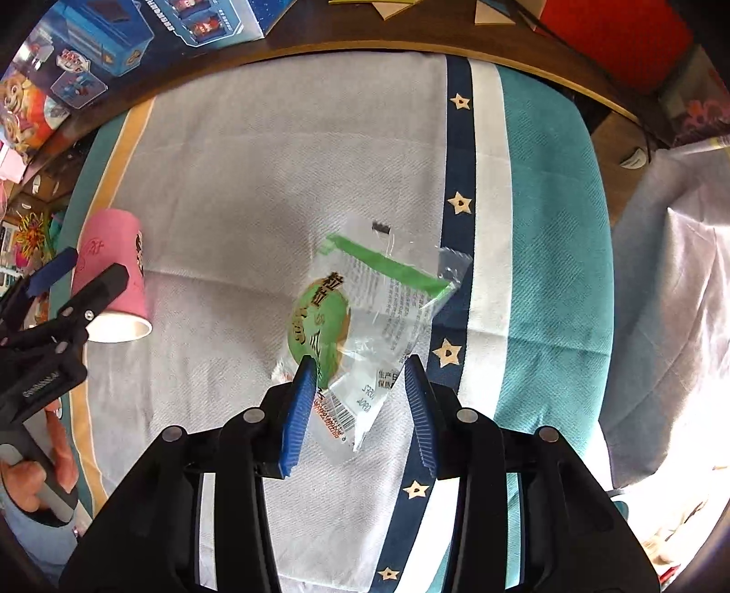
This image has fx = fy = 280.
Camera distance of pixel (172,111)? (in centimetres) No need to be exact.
approximately 19 centimetres

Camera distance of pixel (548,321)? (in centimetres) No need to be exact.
approximately 15 centimetres

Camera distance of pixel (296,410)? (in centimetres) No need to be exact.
approximately 8 centimetres

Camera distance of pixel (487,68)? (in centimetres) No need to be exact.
approximately 16 centimetres

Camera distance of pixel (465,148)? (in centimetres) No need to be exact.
approximately 16 centimetres

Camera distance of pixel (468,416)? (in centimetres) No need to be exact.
approximately 7 centimetres

